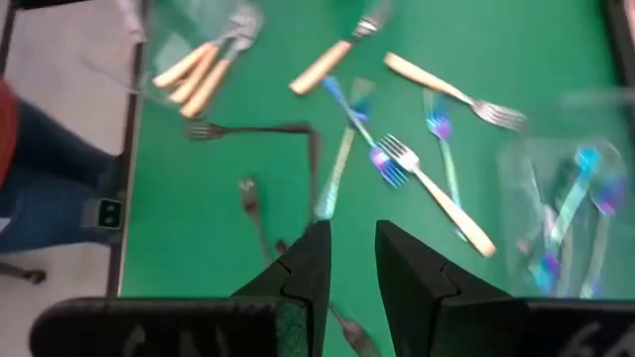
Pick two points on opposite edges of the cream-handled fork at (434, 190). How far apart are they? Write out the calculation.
Physical span ≈ 20.8 cm
Endpoints: (385, 137), (493, 252)
Apparent span = √((493 - 385)² + (252 - 137)²) = 158 px
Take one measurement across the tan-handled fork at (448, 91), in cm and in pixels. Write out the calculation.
Physical span ≈ 21.3 cm
Endpoints: (384, 61), (521, 125)
Apparent span = √((521 - 384)² + (125 - 61)²) = 151 px
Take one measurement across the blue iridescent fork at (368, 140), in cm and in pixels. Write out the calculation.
Physical span ≈ 20.1 cm
Endpoints: (324, 79), (400, 185)
Apparent span = √((400 - 324)² + (185 - 79)²) = 130 px
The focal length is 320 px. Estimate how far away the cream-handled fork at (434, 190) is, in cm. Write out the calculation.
Depth = focal length · physical span / apparent span = 320 · 20.8 / 158 = 42.1 cm
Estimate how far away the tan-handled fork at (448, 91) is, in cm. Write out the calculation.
Depth = focal length · physical span / apparent span = 320 · 21.3 / 151 = 45.1 cm
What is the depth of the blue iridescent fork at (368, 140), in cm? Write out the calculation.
Depth = focal length · physical span / apparent span = 320 · 20.1 / 130 = 49.5 cm
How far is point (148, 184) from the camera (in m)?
0.519
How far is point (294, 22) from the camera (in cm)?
53.5
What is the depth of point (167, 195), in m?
0.509
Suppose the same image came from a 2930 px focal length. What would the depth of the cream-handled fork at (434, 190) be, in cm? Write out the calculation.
Depth = focal length · physical span / apparent span = 2930 · 20.8 / 158 = 385.7 cm
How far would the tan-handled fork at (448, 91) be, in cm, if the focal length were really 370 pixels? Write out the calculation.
Depth = focal length · physical span / apparent span = 370 · 21.3 / 151 = 52.2 cm
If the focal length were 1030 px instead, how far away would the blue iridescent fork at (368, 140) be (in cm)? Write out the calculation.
Depth = focal length · physical span / apparent span = 1030 · 20.1 / 130 = 159.3 cm
